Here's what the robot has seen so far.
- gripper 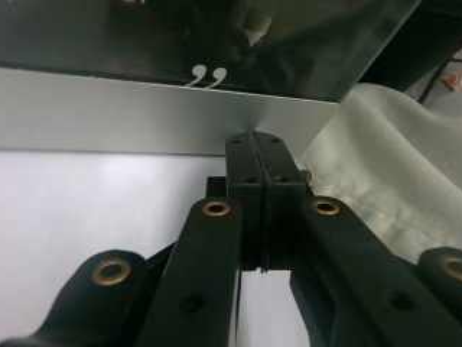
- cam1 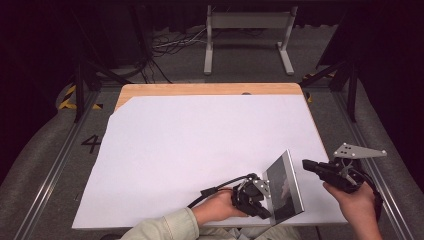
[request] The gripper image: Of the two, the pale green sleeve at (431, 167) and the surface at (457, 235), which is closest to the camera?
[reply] The surface at (457, 235)
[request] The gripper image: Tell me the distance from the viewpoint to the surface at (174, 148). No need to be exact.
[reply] 121 mm
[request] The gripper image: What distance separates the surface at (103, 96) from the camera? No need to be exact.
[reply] 104 mm
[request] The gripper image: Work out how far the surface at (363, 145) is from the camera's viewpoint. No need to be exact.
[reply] 174 mm
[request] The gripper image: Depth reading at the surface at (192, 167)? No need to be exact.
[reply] 127 mm
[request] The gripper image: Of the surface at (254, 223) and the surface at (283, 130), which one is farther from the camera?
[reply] The surface at (283, 130)
